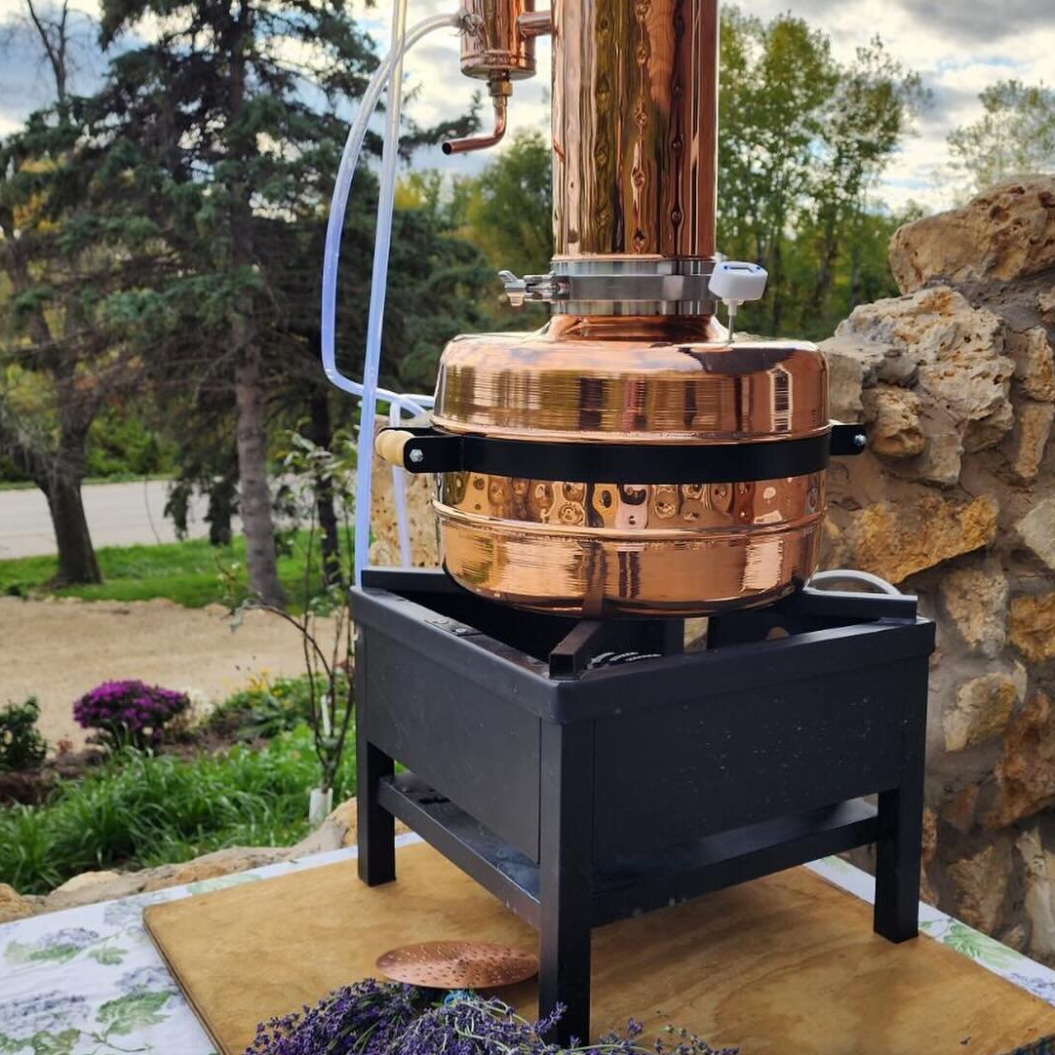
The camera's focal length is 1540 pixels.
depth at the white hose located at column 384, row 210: 1.5 m
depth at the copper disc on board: 1.3 m
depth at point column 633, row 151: 1.2 m
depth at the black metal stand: 1.2 m
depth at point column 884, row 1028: 1.3 m
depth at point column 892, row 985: 1.4 m
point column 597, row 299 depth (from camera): 1.3 m
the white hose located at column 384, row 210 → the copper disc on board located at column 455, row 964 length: 0.7 m
